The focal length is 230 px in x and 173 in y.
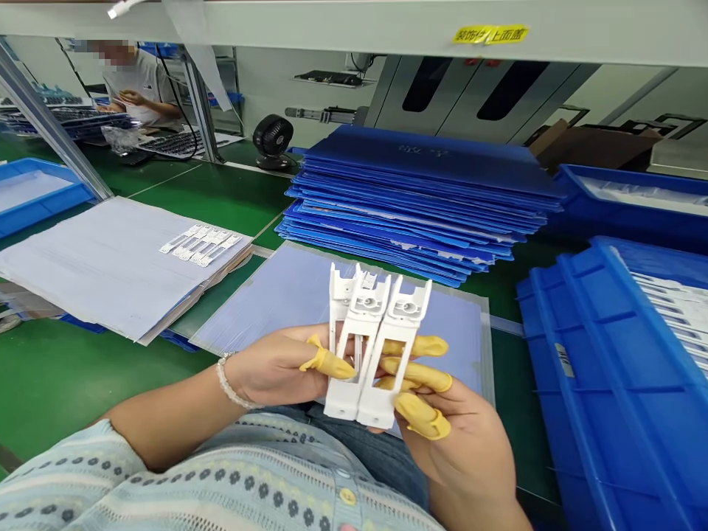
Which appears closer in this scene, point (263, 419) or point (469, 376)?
point (263, 419)

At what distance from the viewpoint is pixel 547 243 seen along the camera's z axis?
107.6cm

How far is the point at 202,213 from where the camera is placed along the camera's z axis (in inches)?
41.55

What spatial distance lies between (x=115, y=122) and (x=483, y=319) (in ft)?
5.71

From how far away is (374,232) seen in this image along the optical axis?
614 mm

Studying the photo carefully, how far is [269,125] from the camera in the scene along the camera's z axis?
804mm

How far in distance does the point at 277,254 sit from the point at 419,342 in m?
0.46

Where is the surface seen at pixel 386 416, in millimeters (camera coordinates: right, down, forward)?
(21, 144, 182)

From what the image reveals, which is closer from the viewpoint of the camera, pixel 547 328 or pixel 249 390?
pixel 249 390

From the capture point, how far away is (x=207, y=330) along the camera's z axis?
383 millimetres

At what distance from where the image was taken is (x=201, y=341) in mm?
366

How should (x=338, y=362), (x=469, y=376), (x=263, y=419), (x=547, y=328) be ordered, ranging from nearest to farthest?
(x=338, y=362) → (x=263, y=419) → (x=469, y=376) → (x=547, y=328)

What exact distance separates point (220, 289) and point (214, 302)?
4.1 cm

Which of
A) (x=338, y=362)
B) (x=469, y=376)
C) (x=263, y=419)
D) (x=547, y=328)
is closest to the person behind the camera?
(x=338, y=362)

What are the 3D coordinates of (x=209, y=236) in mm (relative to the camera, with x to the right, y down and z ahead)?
(-353, -97, 497)

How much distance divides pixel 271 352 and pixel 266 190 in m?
1.14

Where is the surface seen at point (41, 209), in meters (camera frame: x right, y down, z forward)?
(-0.885, -0.219, 0.423)

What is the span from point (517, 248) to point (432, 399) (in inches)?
44.26

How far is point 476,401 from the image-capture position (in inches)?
7.90

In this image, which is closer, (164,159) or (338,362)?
(338,362)

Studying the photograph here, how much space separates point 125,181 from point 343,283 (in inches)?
56.63

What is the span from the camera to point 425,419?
0.17 meters

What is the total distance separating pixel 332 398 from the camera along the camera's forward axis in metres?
0.18
